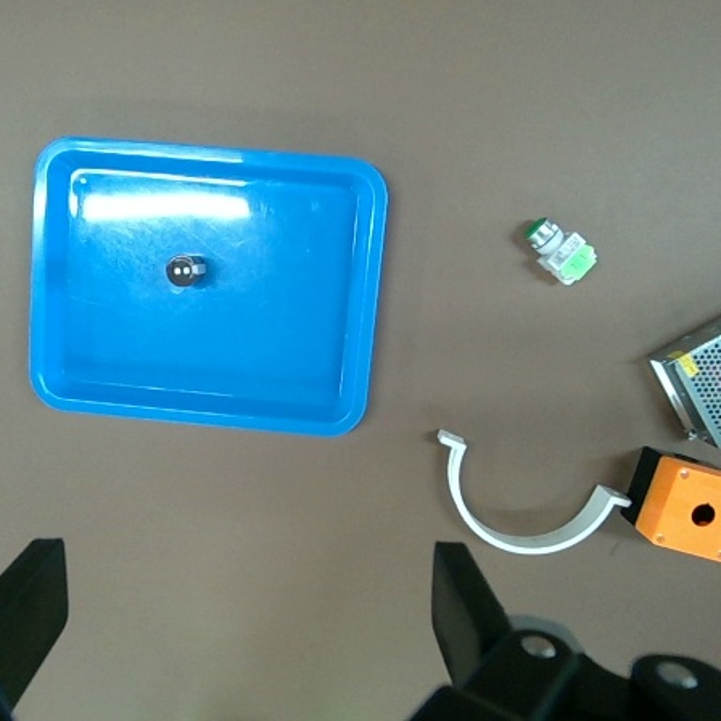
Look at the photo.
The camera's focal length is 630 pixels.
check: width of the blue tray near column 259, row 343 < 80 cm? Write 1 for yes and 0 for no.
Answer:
1
